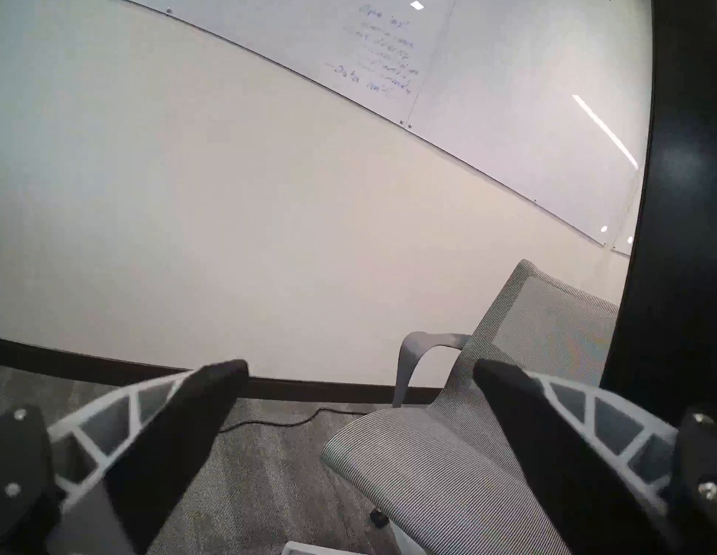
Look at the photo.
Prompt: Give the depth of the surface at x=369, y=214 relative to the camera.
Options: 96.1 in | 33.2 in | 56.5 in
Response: 56.5 in

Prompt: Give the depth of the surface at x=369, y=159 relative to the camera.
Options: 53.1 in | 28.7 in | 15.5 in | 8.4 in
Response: 53.1 in

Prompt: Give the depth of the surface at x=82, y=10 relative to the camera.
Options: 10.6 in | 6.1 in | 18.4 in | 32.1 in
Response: 32.1 in

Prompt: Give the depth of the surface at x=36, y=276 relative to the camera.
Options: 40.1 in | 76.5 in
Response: 40.1 in

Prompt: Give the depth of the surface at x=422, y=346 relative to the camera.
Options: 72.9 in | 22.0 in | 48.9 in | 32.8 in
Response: 32.8 in

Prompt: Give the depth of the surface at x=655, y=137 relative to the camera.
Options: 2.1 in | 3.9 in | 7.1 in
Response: 7.1 in

